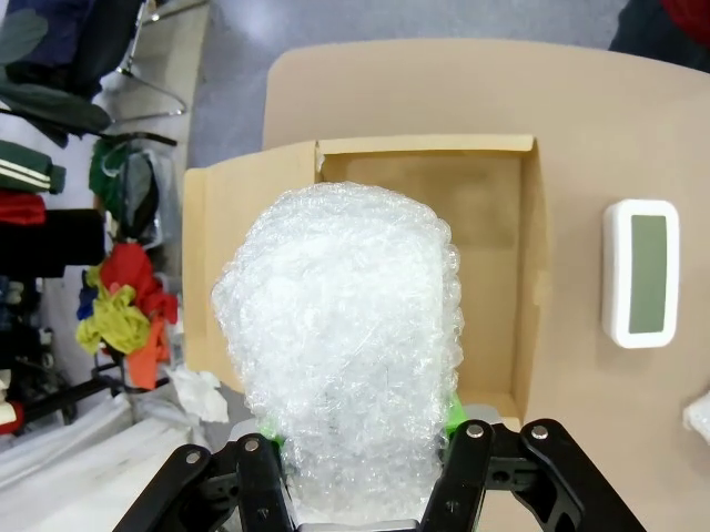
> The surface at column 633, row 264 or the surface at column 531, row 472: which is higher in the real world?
The surface at column 531, row 472 is higher.
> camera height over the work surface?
The camera is at 0.406 m.
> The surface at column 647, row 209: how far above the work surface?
It's 0.046 m up.
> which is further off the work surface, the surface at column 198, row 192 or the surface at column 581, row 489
It's the surface at column 581, row 489.
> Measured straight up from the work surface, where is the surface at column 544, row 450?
Its height is 0.309 m.
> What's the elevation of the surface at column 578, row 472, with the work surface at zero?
It's 0.318 m up.
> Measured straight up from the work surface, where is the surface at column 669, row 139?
It's 0.000 m up.
